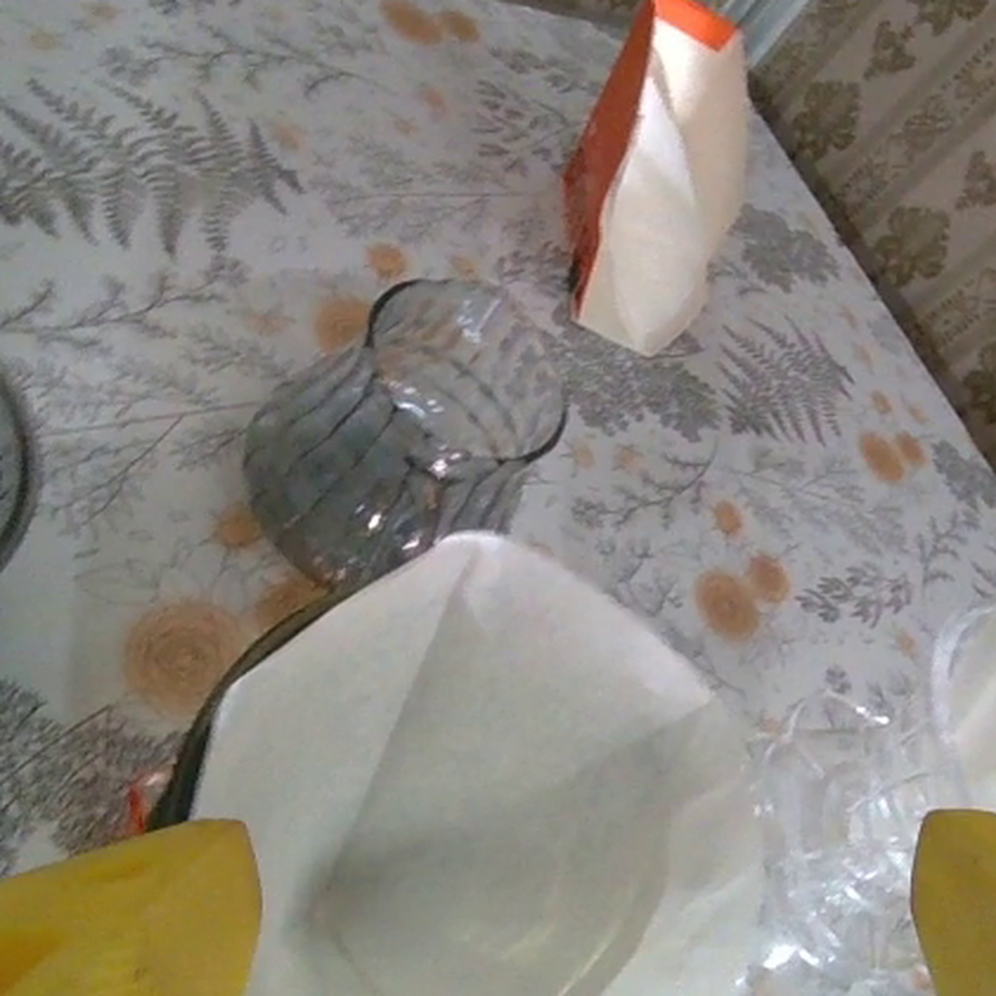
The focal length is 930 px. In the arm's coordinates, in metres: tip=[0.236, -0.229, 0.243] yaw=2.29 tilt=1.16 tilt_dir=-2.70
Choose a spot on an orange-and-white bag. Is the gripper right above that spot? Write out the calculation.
Orange-and-white bag: at (658, 164)
Spot straight below the gripper: (302, 986)
Gap right in the picture ≈ 0.130 m
Gap up in the picture ≈ 0.386 m
Picture right, in the arm's axes = (cos(yaw), sin(yaw)) = (cos(2.29), sin(2.29)) = (-0.659, 0.752)
Picture up, in the arm's axes = (-sin(yaw), cos(yaw)) = (-0.752, -0.659)
Move = gap right * picture right + gap up * picture up = 0.130 * (-0.659, 0.752) + 0.386 * (-0.752, -0.659) = (-0.376, -0.157) m
Goal = tip + move = (0.236, -0.229) + (-0.376, -0.157) = (-0.140, -0.386) m
Distance to move = sqrt((-0.376)^2 + (-0.157)^2) = 0.407 m
Lined up (within 0.02 m)? 0.407 >= 0.02, so no
